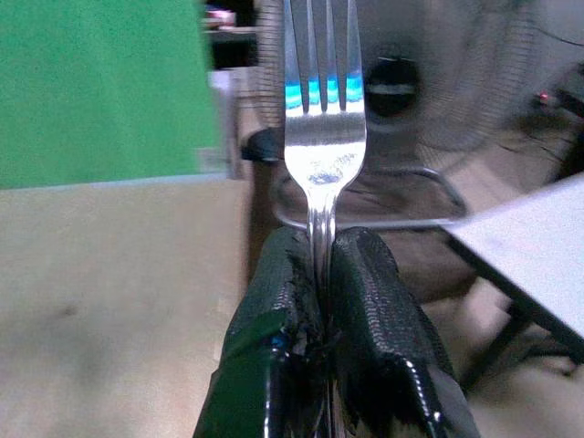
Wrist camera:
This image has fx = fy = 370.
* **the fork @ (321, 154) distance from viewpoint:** 10.9 centimeters
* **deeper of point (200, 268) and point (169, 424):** point (200, 268)
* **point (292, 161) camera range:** 10.9 centimeters
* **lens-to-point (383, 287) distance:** 6.8 centimeters
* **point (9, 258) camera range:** 30.2 centimeters
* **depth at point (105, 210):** 34.5 centimeters
